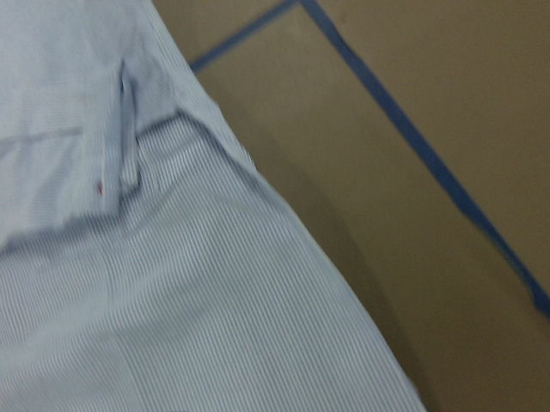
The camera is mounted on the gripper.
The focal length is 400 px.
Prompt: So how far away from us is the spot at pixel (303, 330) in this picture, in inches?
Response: roughly 9.3 in

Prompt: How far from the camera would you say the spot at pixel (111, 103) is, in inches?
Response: roughly 11.7 in

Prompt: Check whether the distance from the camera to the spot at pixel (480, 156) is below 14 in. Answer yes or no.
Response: yes

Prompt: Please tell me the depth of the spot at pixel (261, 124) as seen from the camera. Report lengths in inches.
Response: roughly 10.9 in

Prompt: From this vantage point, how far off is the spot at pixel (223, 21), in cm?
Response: roughly 30.2 cm

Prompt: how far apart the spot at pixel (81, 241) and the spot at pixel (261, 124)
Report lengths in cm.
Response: roughly 15.2 cm

